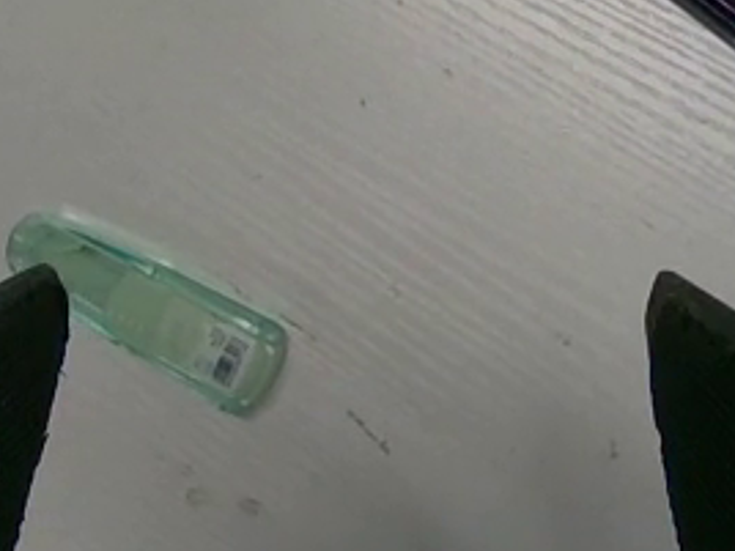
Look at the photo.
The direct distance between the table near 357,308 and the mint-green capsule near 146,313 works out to 6 cm.
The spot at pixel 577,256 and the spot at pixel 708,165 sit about 4 cm from each other.
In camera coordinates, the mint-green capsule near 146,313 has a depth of 30 cm.
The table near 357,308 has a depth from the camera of 30 cm.
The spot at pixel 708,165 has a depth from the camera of 27 cm.
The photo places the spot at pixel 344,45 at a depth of 29 cm.
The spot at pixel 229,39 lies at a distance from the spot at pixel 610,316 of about 13 cm.
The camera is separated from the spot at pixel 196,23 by 30 cm.
